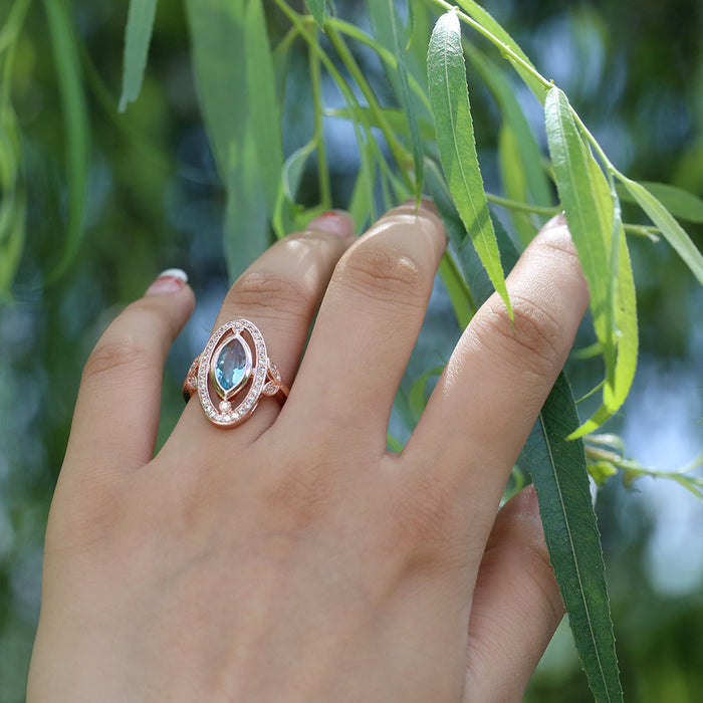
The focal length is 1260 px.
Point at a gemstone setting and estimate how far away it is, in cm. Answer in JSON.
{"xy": [231, 367], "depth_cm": 27.0}
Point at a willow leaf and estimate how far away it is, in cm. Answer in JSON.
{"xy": [573, 539], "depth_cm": 24.6}
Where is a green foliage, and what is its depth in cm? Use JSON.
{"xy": [460, 142], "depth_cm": 23.2}
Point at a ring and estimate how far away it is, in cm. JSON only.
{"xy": [233, 374], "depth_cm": 26.8}
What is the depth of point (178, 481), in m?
0.266
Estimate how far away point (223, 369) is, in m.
0.270
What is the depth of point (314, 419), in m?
0.262
